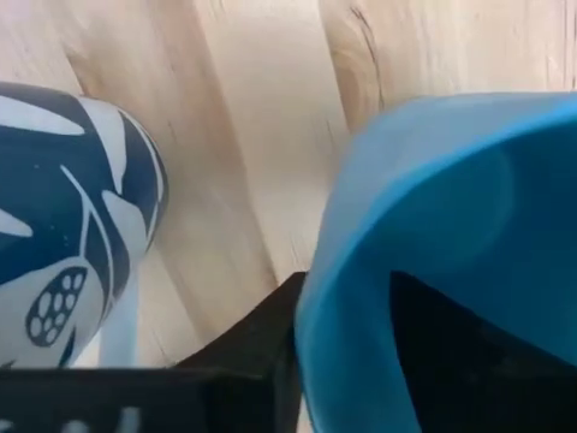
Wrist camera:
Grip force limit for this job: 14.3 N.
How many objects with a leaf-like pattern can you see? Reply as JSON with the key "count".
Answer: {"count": 1}
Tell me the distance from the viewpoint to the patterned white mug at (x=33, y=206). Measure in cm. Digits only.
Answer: 8.1
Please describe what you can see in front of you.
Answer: A plain light blue, cup-like container is on the right, with its open side visible and a dark gripper finger reaching inside it. On the left is a dark blue and white item with a leaf-like pattern. Both are over a light wooden surface.
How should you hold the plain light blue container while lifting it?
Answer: Grip its wall gently and keep it steady.
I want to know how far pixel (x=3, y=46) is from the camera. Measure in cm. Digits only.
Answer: 14.7
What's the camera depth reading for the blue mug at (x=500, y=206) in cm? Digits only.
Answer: 14.3
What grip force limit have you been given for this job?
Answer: 14.3 N
